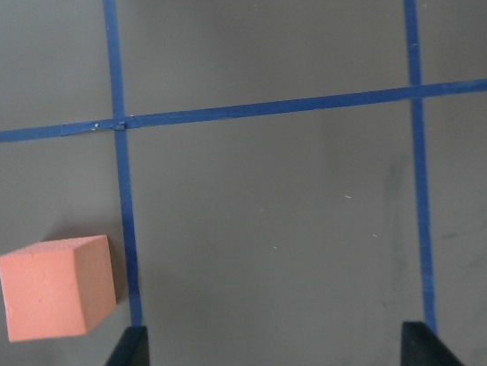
Q1. Relative to the gripper, how far over to the left or right is the orange block @ x=57, y=285?
[A] 0.141 m to the left
[B] 0.141 m to the right
A1. A

Q2. Distance from the jaw tips to the orange block @ x=57, y=285 along the approach axis?
[A] 0.193 m
[B] 0.082 m
[C] 0.126 m
[D] 0.296 m
A2. C

